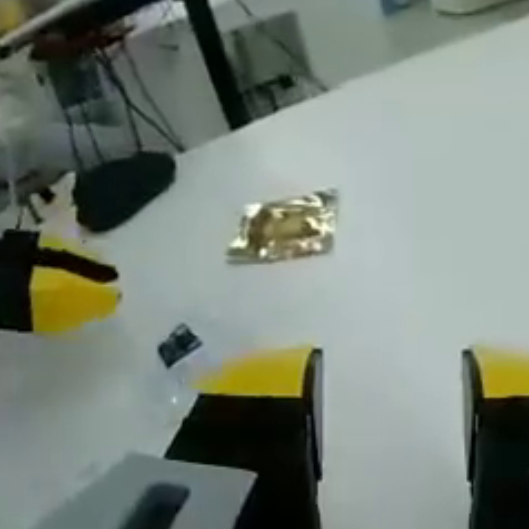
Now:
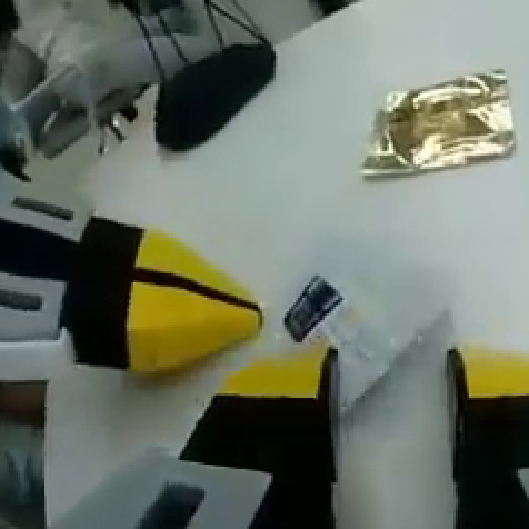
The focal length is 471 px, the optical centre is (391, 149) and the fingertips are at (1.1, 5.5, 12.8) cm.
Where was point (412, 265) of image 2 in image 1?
[253, 327]
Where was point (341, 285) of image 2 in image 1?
[200, 334]
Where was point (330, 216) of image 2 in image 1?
[198, 289]
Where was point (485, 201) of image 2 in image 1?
[304, 282]
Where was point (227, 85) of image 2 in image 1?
[135, 184]
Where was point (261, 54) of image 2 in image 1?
[164, 162]
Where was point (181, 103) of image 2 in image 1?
[95, 193]
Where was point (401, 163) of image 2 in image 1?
[251, 253]
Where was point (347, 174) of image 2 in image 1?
[215, 259]
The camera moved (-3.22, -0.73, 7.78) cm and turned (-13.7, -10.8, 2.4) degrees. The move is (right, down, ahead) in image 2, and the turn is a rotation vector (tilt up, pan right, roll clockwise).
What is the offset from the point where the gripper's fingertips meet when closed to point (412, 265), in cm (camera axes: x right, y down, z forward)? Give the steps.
Same point in image 1: (253, 327)
Lens distortion: too large to triangulate
Estimated depth ≈ 16.0 cm
Right of the camera = (x - centre x) * depth / focal length = (412 - 391) * 16.0 / 471 = 0.7 cm
Down from the camera = (y - centre y) * depth / focal length = (265 - 149) * 16.0 / 471 = 3.9 cm
From the fingertips = (right, down, depth) - fingertips = (0.7, 3.9, 16.0) - (1.1, 5.5, 12.8) = (-0.4, -1.6, 3.2) cm
Between the fingers? no
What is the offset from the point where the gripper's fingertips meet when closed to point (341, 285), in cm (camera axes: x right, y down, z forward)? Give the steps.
Same point in image 1: (200, 334)
Lens distortion: too large to triangulate
Estimated depth ≈ 16.3 cm
Right of the camera ≈ -1.8 cm
Down from the camera ≈ 4.9 cm
From the fingertips = (right, down, depth) - fingertips = (-1.8, 4.9, 16.3) - (1.1, 5.5, 12.8) = (-2.9, -0.6, 3.5) cm
Between the fingers? no
